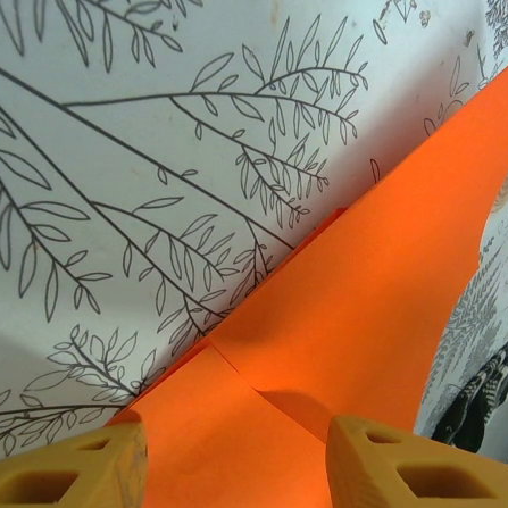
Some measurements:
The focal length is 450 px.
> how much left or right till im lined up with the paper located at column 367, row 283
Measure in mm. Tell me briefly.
Approximately 35mm right.
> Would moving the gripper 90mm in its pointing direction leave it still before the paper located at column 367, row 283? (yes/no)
No.
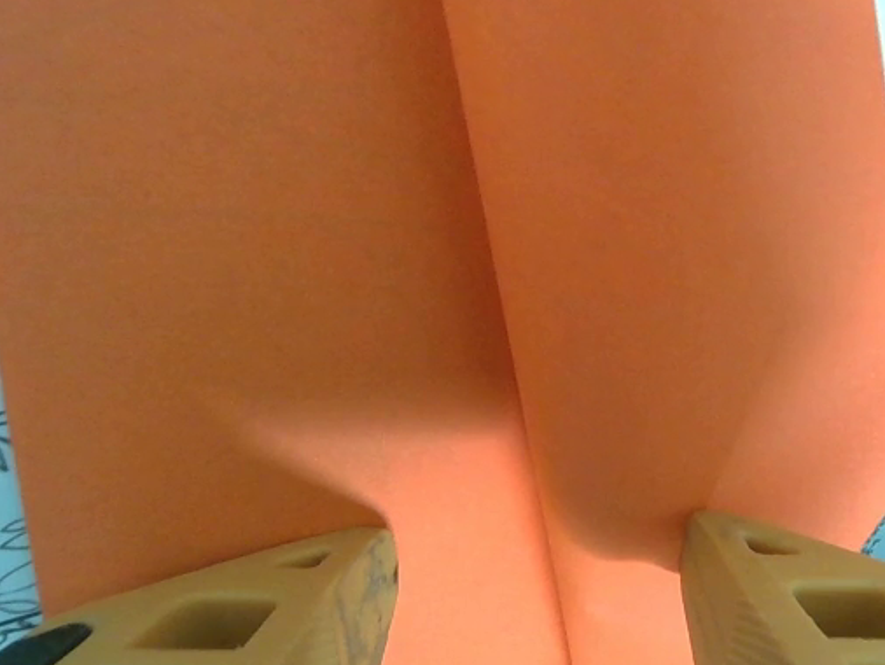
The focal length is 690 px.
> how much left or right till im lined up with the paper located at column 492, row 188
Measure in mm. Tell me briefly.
Approximately 5mm left.
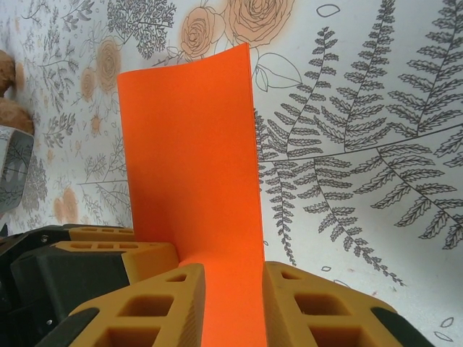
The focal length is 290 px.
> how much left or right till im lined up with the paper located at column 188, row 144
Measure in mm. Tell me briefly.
Approximately 25mm left.
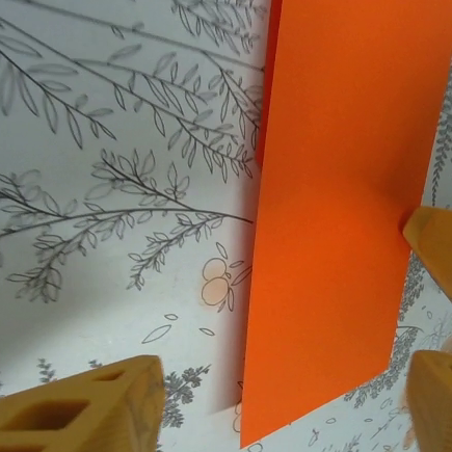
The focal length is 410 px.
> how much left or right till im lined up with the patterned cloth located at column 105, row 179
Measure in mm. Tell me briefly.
Approximately 45mm left.
